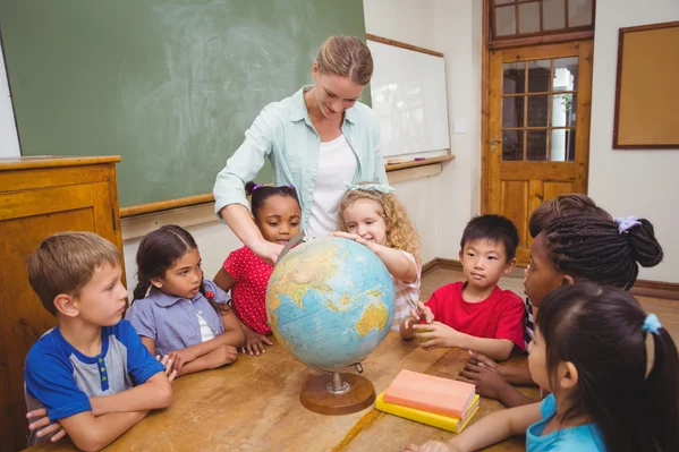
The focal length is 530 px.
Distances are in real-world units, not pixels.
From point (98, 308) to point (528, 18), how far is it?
6.12m

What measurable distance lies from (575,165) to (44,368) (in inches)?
237

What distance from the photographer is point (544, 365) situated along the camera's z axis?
1.21m

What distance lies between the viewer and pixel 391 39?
573cm

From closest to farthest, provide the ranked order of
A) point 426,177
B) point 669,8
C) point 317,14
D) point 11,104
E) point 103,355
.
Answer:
point 103,355 → point 11,104 → point 317,14 → point 669,8 → point 426,177

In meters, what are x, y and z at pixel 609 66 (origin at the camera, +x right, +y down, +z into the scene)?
(2.89, -1.71, 5.63)

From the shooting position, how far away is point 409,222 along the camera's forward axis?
95.8 inches

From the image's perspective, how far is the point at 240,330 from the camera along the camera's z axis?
2122 mm

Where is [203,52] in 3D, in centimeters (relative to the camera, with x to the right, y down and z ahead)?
(-87, -111, 337)

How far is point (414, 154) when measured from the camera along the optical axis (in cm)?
613

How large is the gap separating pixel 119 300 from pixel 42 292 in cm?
22

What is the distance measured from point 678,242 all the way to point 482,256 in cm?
457

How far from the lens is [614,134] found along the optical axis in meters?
5.69

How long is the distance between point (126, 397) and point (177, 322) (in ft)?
1.72

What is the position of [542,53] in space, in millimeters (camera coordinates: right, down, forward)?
(2378, -2019, 6165)

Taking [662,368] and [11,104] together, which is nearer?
[662,368]

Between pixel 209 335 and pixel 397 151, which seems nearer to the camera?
pixel 209 335

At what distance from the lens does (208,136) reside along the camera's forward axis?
3.48 metres

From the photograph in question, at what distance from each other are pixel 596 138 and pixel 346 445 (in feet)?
18.1

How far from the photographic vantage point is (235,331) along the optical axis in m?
2.10

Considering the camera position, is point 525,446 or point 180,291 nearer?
point 525,446

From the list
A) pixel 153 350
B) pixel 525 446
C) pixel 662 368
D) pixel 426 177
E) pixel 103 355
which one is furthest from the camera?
pixel 426 177

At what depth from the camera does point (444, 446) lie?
1.30m
